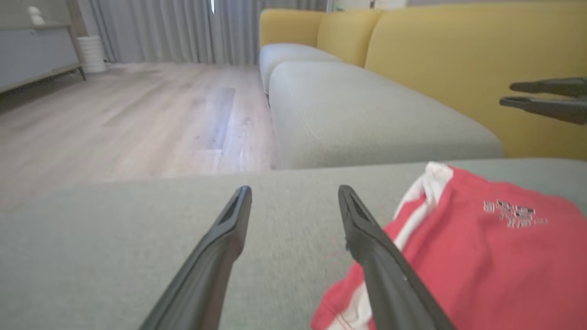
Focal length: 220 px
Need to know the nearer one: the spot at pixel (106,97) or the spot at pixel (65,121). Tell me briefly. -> The spot at pixel (65,121), I think.
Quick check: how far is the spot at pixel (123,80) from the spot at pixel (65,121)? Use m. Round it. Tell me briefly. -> 1.0 m
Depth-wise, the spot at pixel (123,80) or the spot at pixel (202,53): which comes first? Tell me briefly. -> Looks like the spot at pixel (123,80).
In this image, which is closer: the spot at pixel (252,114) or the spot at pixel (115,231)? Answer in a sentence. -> The spot at pixel (115,231) is closer to the camera.
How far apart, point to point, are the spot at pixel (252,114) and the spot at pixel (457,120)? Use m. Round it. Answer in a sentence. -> It comes to 1.2 m.
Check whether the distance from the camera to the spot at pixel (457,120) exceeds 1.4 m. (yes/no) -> No
